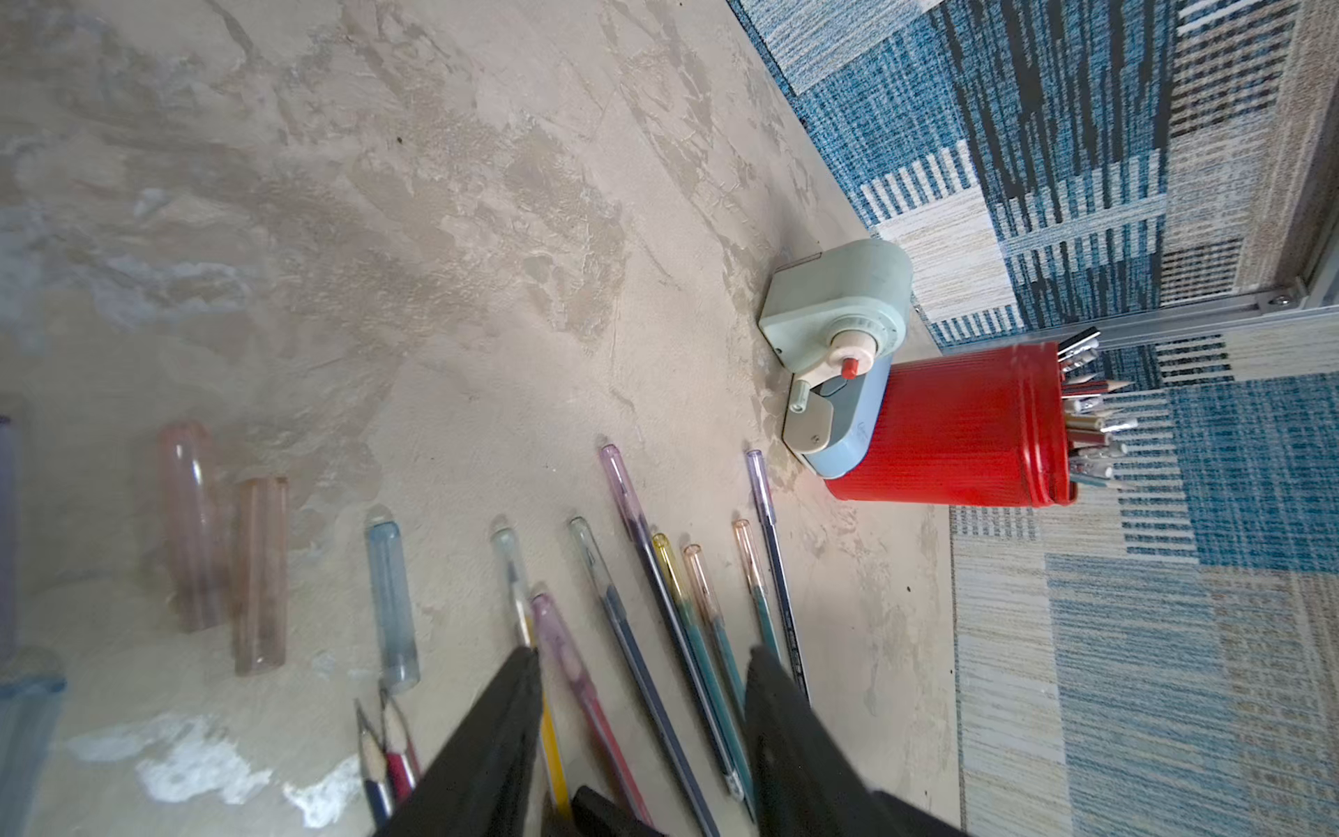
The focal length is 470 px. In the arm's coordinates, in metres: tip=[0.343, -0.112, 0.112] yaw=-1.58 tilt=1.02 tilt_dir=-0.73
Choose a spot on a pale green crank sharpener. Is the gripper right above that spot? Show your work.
Pale green crank sharpener: pixel (839, 298)
Spot straight below the gripper: (649, 671)
Offset right in the picture ~ 0.199 m
Offset up in the picture ~ 0.152 m
Picture right, in the arm's axes = (cos(yaw), sin(yaw)) = (cos(-1.58), sin(-1.58)) = (-0.009, -1.000)
Picture up, in the arm's axes = (-sin(yaw), cos(yaw)) = (1.000, -0.009)
Move = offset right * picture right + offset up * picture up = 0.199 * (-0.009, -1.000) + 0.152 * (1.000, -0.009) = (0.150, -0.200) m
Target = tip + move = (0.343, -0.112) + (0.150, -0.200) = (0.493, -0.312) m
Distance to move = sqrt(0.150**2 + (-0.200)**2) = 0.250 m
Lined up (within 0.02 m)? 0.250 >= 0.02, so no
